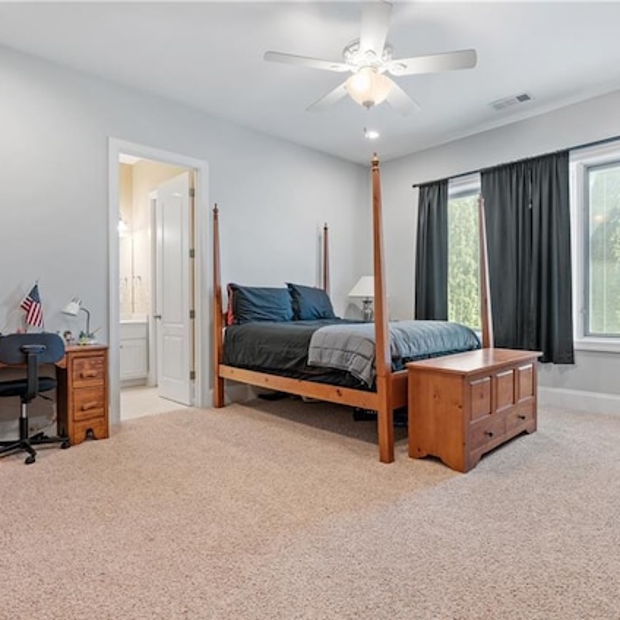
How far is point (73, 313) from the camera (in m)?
3.496
